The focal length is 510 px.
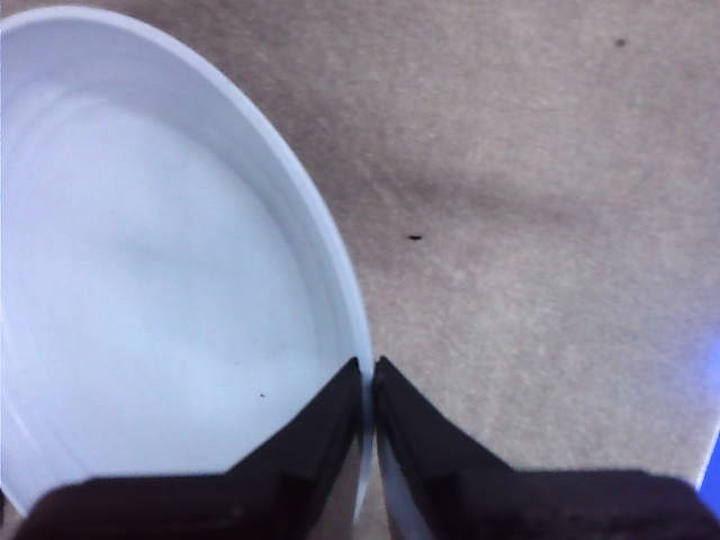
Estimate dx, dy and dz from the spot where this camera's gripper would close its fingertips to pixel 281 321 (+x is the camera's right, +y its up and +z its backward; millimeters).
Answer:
(-28, 14, -34)

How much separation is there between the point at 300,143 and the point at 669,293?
0.537 feet

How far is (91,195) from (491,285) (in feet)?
0.497

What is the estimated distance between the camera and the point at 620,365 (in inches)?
8.05

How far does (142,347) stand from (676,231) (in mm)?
196

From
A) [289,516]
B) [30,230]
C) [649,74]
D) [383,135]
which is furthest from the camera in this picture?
[383,135]

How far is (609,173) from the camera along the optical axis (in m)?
0.197

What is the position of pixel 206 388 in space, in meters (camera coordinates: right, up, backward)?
(-0.053, -0.039, -0.168)

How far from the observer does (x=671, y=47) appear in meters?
0.185

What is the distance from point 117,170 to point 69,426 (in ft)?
0.306

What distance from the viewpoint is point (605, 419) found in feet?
0.686

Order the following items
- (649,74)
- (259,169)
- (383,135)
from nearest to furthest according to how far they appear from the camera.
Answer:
1. (259,169)
2. (649,74)
3. (383,135)

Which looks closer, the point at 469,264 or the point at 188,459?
the point at 188,459

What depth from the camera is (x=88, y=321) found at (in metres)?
0.173

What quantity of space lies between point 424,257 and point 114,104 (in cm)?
12.9

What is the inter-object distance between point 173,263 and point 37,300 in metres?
0.054

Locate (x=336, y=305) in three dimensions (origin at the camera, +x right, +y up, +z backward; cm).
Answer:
(-0.9, -1.0, -15.1)

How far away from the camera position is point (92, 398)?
17.8 centimetres

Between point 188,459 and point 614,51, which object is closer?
point 188,459

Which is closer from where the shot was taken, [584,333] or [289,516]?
[289,516]

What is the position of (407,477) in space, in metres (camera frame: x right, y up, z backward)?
(0.006, -0.034, -0.083)

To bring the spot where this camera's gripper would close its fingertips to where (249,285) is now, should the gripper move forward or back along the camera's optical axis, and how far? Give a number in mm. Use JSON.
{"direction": "forward", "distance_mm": 34}

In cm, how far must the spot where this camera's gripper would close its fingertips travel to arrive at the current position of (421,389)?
11.2

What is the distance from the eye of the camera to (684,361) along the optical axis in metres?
0.197

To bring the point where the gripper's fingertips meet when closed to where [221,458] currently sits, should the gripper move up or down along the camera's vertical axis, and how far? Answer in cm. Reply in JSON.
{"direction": "down", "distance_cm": 3.2}

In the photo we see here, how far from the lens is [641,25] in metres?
0.187

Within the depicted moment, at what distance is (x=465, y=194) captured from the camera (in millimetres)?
214
